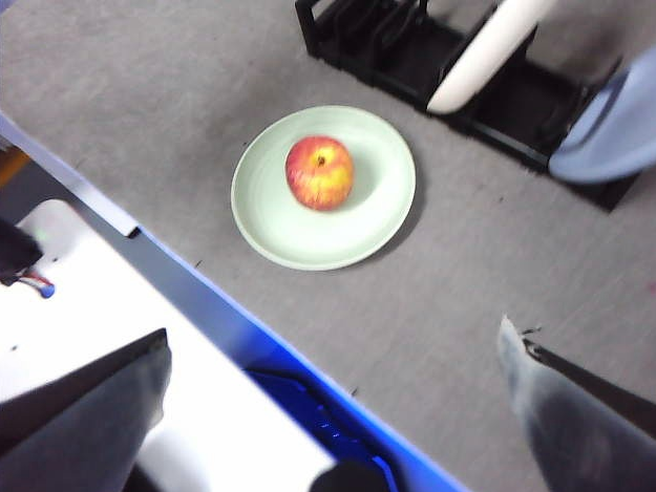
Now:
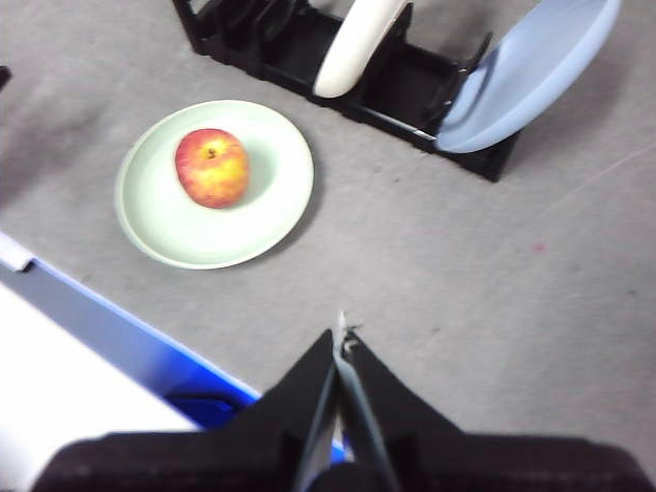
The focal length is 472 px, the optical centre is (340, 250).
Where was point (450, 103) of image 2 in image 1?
[570, 127]
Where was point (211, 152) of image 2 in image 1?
[321, 160]
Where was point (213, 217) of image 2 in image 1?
[316, 219]
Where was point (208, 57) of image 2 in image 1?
[322, 61]
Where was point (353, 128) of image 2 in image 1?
[459, 142]
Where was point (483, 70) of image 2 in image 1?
[607, 94]
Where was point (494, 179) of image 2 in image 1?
[609, 210]
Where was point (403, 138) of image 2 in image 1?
[512, 156]
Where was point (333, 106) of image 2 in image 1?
[441, 118]
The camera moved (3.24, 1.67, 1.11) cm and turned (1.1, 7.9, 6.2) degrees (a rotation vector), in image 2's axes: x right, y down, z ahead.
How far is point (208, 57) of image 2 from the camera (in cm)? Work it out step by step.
In image 1: (322, 61)
Lens distortion: small
Without the rotation = (322, 61) rotated by (-1.1, -7.9, -6.2) degrees = (236, 75)
Shift in x = 236 - 208 = 28 px
Pixels from centre = 236 - 340 = -104 px
Depth = (focal length × move right - pixels from centre × move ahead) / shift = (472 × 3.24 - (-104) × 1.11) / 28 = (1529.28 - (-115.44)) / 28 = 1644.72 / 28 = 58.7 cm
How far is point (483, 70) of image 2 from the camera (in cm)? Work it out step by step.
In image 1: (607, 94)
Lens distortion: small
Without the rotation = (607, 94) rotated by (-1.1, -7.9, -6.2) degrees = (509, 91)
Shift in x = 509 - 483 = 26 px
Pixels from centre = 509 - 340 = 169 px
Depth = (focal length × move right - pixels from centre × move ahead) / shift = (472 × 3.24 - 169 × 1.11) / 26 = (1529.28 - 187.59) / 26 = 1341.69 / 26 = 51.6 cm
